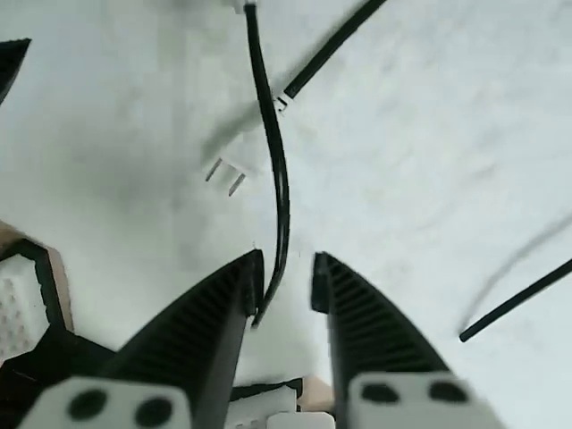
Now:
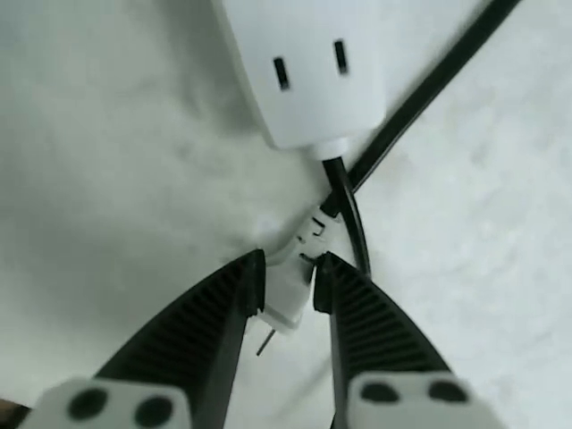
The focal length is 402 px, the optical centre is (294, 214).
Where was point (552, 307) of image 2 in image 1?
[433, 206]
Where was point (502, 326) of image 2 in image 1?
[401, 216]
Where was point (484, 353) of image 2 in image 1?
[389, 238]
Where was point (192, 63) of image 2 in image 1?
out of view
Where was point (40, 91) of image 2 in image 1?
out of view
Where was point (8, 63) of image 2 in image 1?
out of view
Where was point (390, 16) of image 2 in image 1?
out of view
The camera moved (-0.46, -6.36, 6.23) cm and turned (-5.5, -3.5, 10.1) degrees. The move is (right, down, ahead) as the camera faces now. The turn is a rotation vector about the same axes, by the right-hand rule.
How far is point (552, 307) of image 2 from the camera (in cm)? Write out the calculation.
In image 1: (433, 206)
Lens distortion: small
Corrected for the turn = (433, 206) rotated by (5.5, 3.5, -10.1) degrees = (455, 139)
Parallax in y = 139 - 307 = -168 px
Pixels from centre = 139 - 214 = -75 px
Depth = (focal length × move down - pixels from centre × move ahead) / parallax = (402 × (-6.36) - (-75) × 6.23) / (-168) = (-2556.72 - (-467.25)) / (-168) = -2089.47 / (-168) = 12.4 cm
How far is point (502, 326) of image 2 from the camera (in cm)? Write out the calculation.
In image 1: (401, 216)
Lens distortion: small
Corrected for the turn = (401, 216) rotated by (5.5, 3.5, -10.1) degrees = (424, 156)
Parallax in y = 156 - 326 = -170 px
Pixels from centre = 156 - 214 = -58 px
Depth = (focal length × move down - pixels from centre × move ahead) / parallax = (402 × (-6.36) - (-58) × 6.23) / (-170) = (-2556.72 - (-361.34)) / (-170) = -2195.38 / (-170) = 12.9 cm
